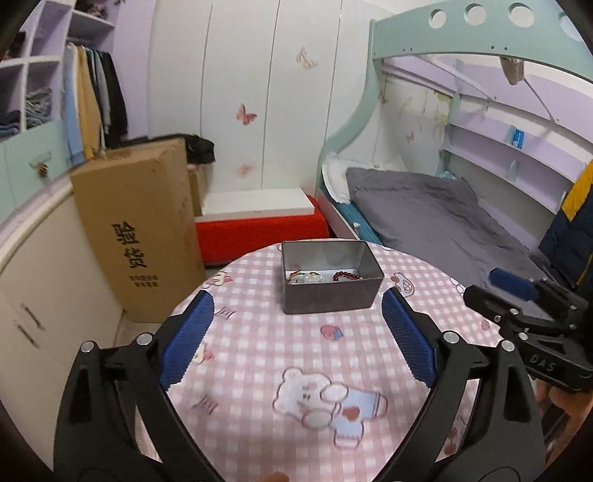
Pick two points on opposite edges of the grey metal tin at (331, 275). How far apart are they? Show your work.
Physical size ≈ 11.7 cm
Opposite edges: (329, 239), (333, 312)
Size in pixels = sqrt((333 - 329)^2 + (312 - 239)^2) = 73 px
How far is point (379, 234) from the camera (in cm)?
101.1
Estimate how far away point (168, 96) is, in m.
1.02
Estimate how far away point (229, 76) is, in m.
1.07
